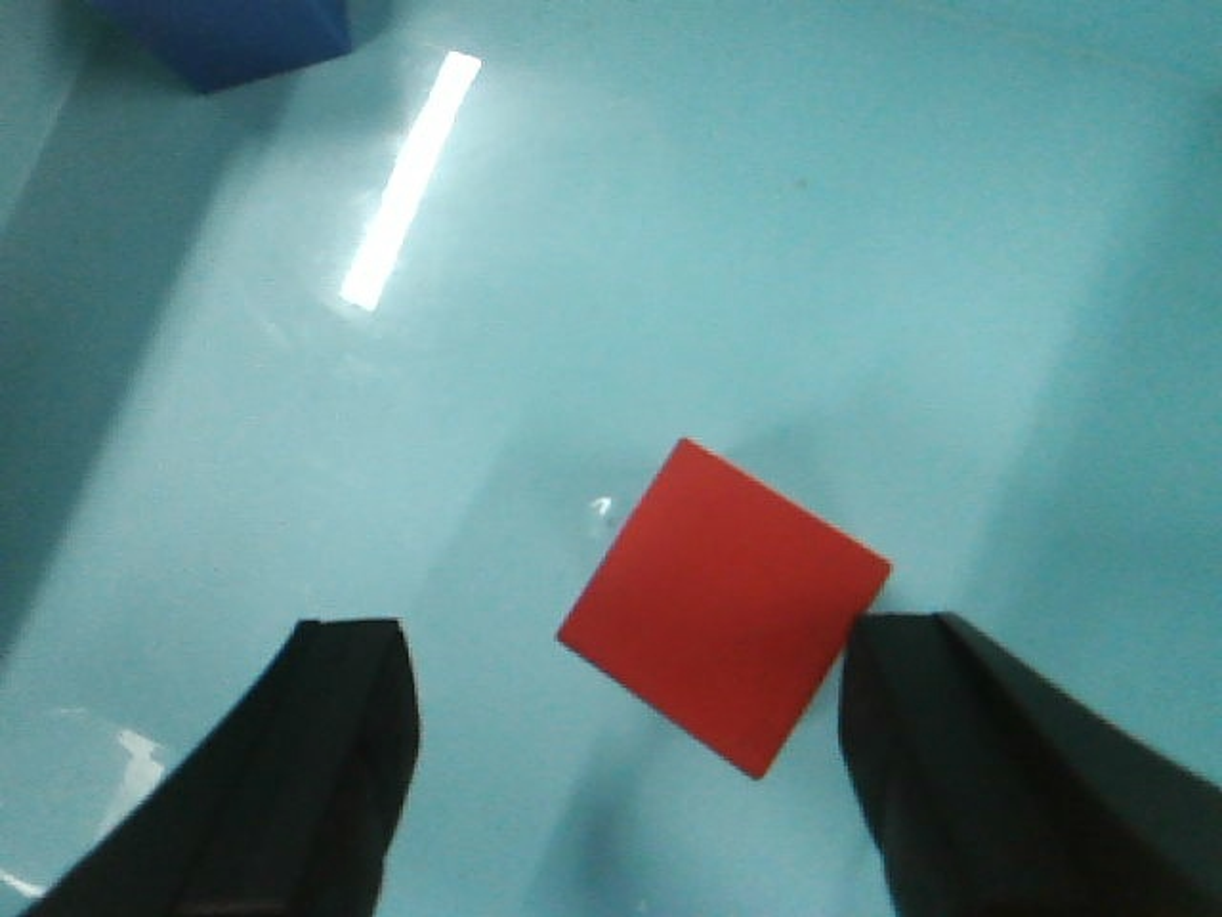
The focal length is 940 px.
1. A point further along the ray from the blue cube at x=251, y=39 past the red cube at x=726, y=602 lies on which side of the red cube at x=726, y=602, left or right?
right
2. Is the list [the blue cube at x=251, y=39, the red cube at x=726, y=602] already sorted by image x from smallest to largest, with x growing rightward?
yes
